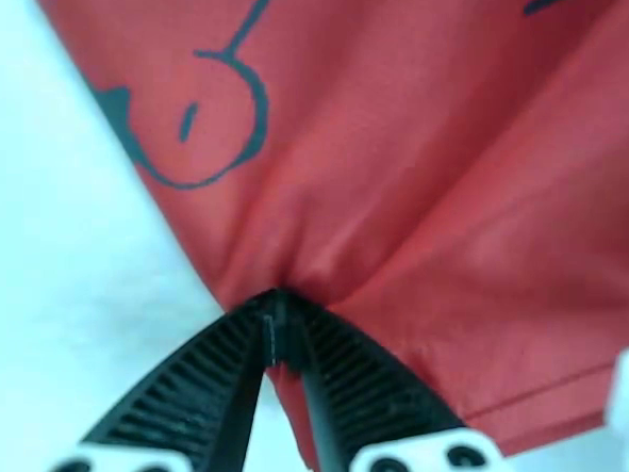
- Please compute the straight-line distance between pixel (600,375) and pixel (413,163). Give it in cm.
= 8.1
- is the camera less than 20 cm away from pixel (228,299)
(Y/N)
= Y.
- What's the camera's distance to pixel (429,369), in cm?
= 13.4
